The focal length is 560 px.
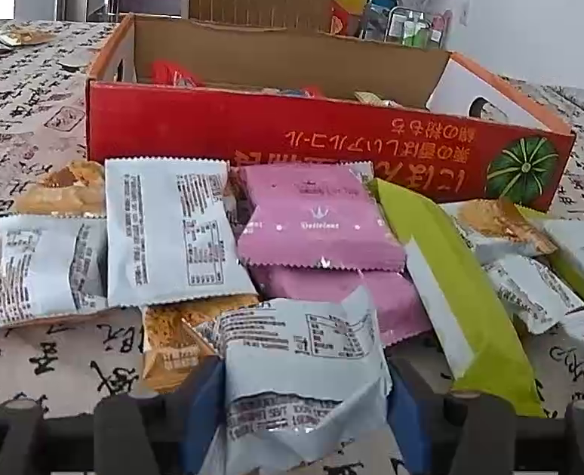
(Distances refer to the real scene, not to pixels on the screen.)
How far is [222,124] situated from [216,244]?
98 millimetres

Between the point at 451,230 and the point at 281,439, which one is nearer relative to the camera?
the point at 281,439

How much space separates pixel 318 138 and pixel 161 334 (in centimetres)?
16.4

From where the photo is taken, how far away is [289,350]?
0.136 meters

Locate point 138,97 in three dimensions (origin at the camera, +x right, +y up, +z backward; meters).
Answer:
(-0.086, 0.078, -0.300)

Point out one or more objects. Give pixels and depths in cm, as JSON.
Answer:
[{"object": "pale blue snack packet", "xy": [303, 371], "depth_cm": 13.2}]

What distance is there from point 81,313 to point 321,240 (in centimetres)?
11.0

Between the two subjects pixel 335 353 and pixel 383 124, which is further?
pixel 383 124

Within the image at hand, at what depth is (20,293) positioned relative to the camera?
20.9 centimetres

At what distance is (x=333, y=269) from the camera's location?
26.0cm

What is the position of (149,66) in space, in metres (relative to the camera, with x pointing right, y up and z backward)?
(-0.135, 0.162, -0.506)

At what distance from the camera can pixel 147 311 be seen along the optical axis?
0.732 feet

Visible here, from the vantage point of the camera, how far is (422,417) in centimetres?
10.1

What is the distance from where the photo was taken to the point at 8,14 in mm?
2443

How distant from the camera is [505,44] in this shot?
1.698 meters

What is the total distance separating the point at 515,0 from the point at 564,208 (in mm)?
1496

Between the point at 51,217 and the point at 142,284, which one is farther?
the point at 51,217

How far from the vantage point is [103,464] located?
7.4cm
